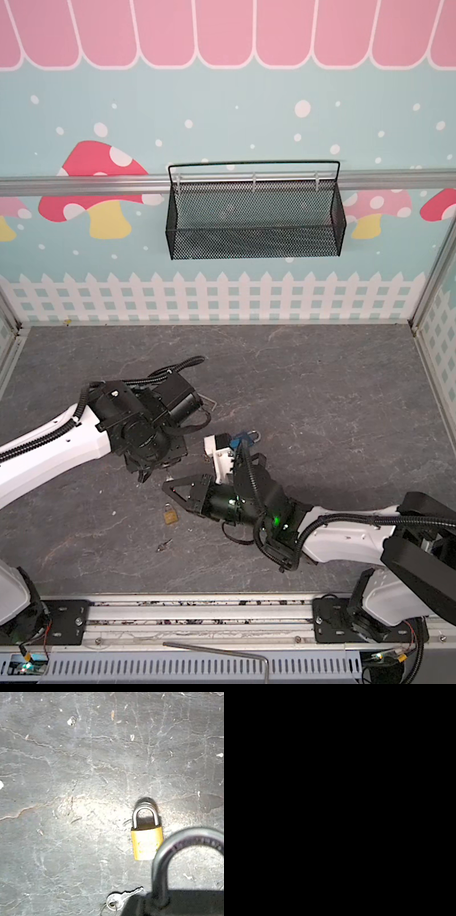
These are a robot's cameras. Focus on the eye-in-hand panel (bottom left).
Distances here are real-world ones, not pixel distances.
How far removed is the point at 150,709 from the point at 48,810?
111 millimetres

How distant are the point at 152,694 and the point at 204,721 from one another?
45 mm

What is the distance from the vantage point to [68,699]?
0.772 feet

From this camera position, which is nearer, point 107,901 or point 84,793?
point 84,793

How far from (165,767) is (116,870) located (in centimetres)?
9.3

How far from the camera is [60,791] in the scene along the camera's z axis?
10.31 inches

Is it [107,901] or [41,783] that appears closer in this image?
[41,783]

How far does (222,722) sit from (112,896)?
16.6 centimetres

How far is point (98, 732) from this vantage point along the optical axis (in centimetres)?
24.1

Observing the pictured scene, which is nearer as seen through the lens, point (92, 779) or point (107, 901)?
point (92, 779)

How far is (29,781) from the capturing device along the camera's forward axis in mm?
262

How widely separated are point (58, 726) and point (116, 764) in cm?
5.1

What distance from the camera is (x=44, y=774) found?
259 millimetres

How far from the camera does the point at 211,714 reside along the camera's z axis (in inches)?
8.75

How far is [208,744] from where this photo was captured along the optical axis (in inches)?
9.09

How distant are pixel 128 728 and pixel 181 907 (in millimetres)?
166

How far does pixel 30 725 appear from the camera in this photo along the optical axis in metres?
0.247

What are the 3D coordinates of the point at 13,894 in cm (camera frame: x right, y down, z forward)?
(-7.5, 6.5, 29.9)

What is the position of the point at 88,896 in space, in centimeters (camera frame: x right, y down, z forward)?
(-1.5, 7.0, 29.2)

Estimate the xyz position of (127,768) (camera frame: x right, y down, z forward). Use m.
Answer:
(0.013, -0.027, 0.247)

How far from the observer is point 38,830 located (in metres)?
0.276
